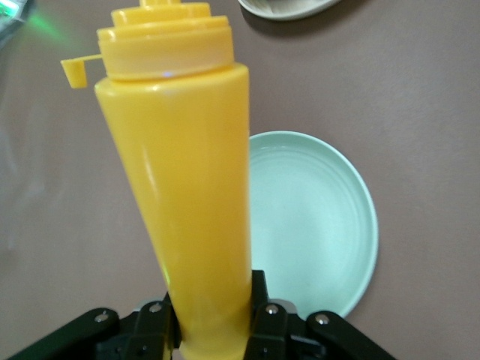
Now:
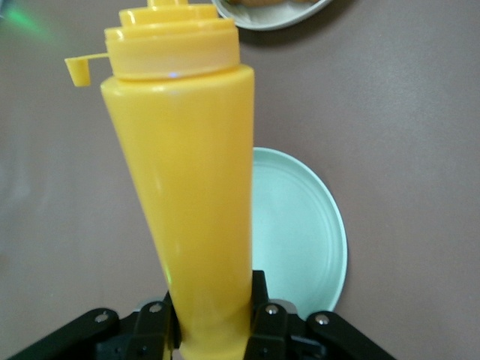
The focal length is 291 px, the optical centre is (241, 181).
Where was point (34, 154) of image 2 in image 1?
[48, 152]
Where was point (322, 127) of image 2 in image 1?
[345, 113]
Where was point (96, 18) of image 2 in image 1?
hidden
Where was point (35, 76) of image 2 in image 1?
[52, 76]
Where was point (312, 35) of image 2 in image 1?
[333, 23]
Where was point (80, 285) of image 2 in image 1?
[92, 281]
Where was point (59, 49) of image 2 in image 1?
[76, 49]
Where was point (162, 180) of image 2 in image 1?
moved
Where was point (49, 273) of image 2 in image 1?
[60, 269]
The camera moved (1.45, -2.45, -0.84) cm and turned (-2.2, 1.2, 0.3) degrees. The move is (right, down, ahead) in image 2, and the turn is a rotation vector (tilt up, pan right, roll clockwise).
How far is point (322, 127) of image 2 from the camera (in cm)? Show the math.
Same point in image 1: (345, 113)
Lens distortion: small
Corrected for the turn = (345, 113) rotated by (2.2, -1.2, -0.3) degrees = (339, 101)
Disparity in y = 101 − 127 = -26 px
Pixels from centre = 101 − 181 = -80 px
Depth = (focal length × move down − pixels from centre × move ahead) / disparity = (291 × (-2.45) − (-80) × (-0.84)) / (-26) = (-712.95 − 67.2) / (-26) = -780.15 / (-26) = 30.0 cm
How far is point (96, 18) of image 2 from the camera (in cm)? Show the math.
Same point in image 1: hidden, so can't triangulate
Depth ≈ 52.9 cm
